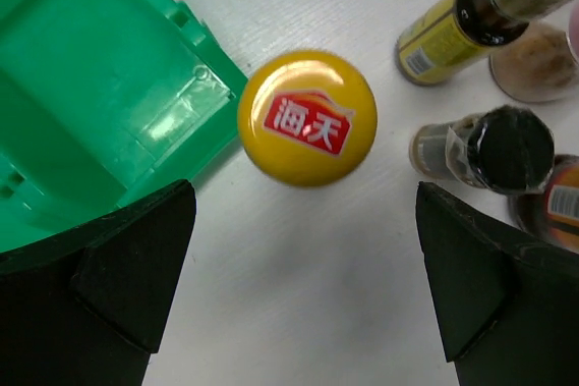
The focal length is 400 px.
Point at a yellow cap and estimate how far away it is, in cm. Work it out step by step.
Position in the image: (306, 111)
Opposite edges: (238, 118), (377, 118)
Apparent size = 377 - 238 = 139 px
Actual size ≈ 3.2 cm
Depth = focal length · actual size / apparent size = 400 · 3.2 / 139 = 9.2 cm
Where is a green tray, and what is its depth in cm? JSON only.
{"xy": [120, 90], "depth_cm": 27.1}
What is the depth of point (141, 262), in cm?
10.7
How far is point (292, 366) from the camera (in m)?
0.28
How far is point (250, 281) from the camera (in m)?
0.28
